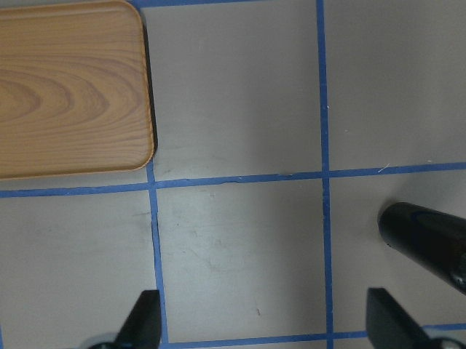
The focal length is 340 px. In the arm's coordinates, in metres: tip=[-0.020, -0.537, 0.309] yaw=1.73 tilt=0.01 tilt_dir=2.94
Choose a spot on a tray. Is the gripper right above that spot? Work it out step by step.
Tray: pixel (75, 105)
Where the gripper would land: (243, 195)
Gap right in the image ≈ -0.225 m
Gap up in the image ≈ 0.125 m
Image right, in the arm's axes = (cos(yaw), sin(yaw)) = (cos(1.73), sin(1.73)) = (-0.159, 0.987)
Image up, in the arm's axes = (-sin(yaw), cos(yaw)) = (-0.987, -0.159)
Move = gap right × image right + gap up × image up = -0.225 × (-0.159, 0.987) + 0.125 × (-0.987, -0.159) = (-0.088, -0.242) m
New position = tip + move = (-0.020, -0.537) + (-0.088, -0.242) = (-0.108, -0.779) m
Distance to move = √((-0.088)² + (-0.242)²) = 0.258 m
Lined up (within 0.02 m)? 0.258 ≥ 0.02, so no
